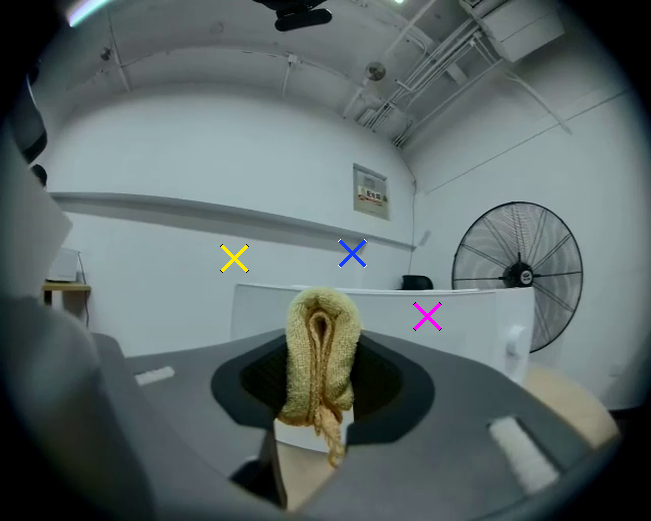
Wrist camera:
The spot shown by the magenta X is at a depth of 14.4 centimeters.
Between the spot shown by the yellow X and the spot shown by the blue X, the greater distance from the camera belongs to the spot shown by the blue X.
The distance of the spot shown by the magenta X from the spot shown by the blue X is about 123.1 centimeters.
